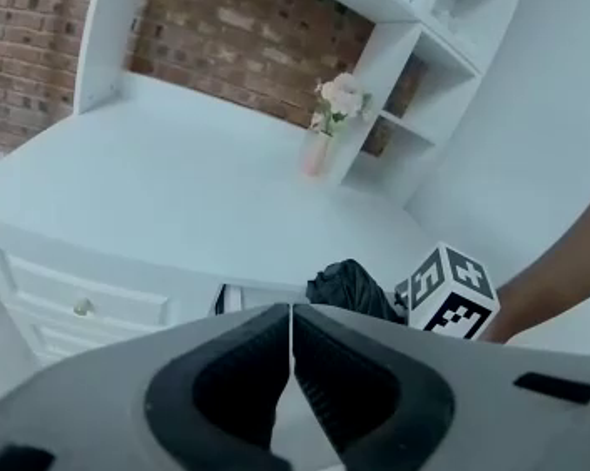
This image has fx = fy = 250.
> Compare the surface at column 395, row 114 with the surface at column 330, row 142: which one is closer to the camera?
the surface at column 330, row 142
> Compare the surface at column 191, row 246 with the surface at column 325, row 2: which one is closer to the camera?
the surface at column 191, row 246
> Compare the surface at column 366, row 4 with the surface at column 97, row 137: which one is closer to the camera?
the surface at column 97, row 137
> From where this photo was taken, how far away is the surface at column 127, row 117? I need it in inches.
about 20.1 inches
> Could you tell me how far apart the surface at column 97, row 137 and the surface at column 127, row 117 really are? I need it in inches.
about 5.8 inches
